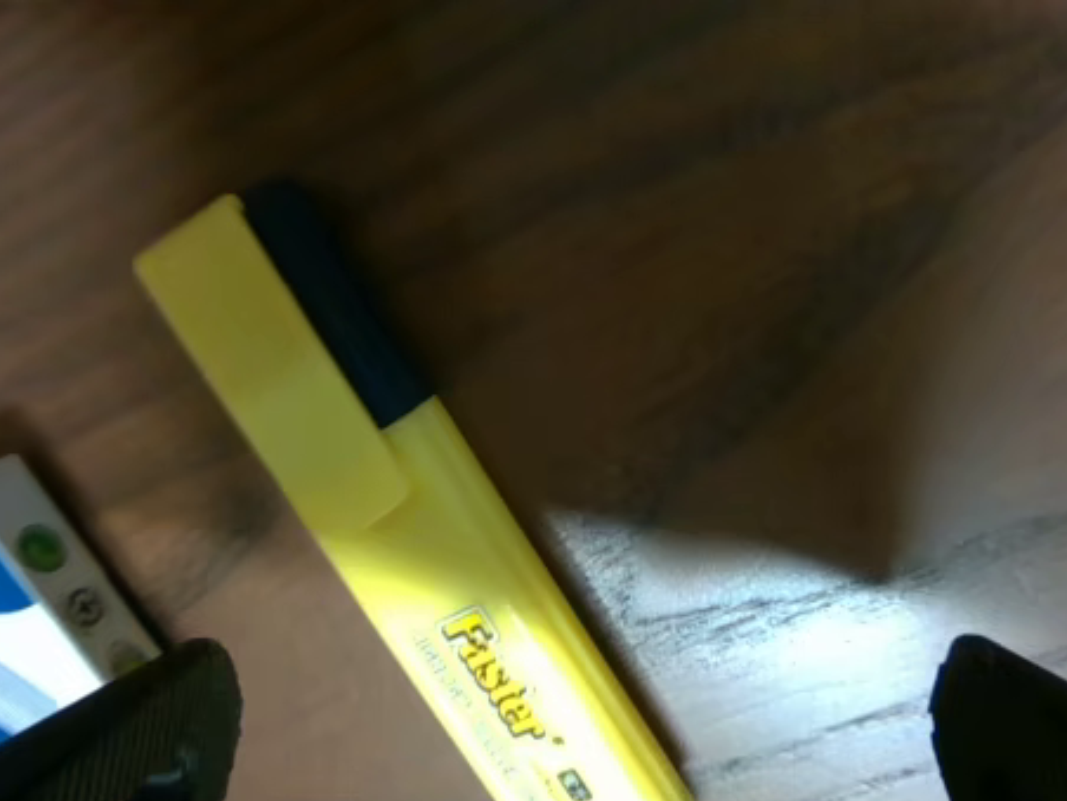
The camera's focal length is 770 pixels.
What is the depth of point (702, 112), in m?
0.09
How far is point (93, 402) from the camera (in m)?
0.12
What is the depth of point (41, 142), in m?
0.10
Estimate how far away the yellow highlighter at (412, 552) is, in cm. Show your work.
True size ≈ 2.3 cm
Edges: (353, 591), (498, 498)
Size in the image = √((498 − 353)² + (591 − 498)²) = 172 px
Distance from the camera = focal length × true size ÷ size in the image = 770 × 2.3 ÷ 172 = 10.3 cm
